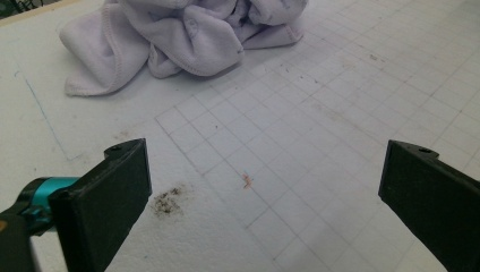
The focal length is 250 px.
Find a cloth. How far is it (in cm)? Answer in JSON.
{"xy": [189, 35], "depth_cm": 21.8}
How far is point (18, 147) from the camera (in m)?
0.192
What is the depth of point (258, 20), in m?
0.236
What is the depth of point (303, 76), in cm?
23.5
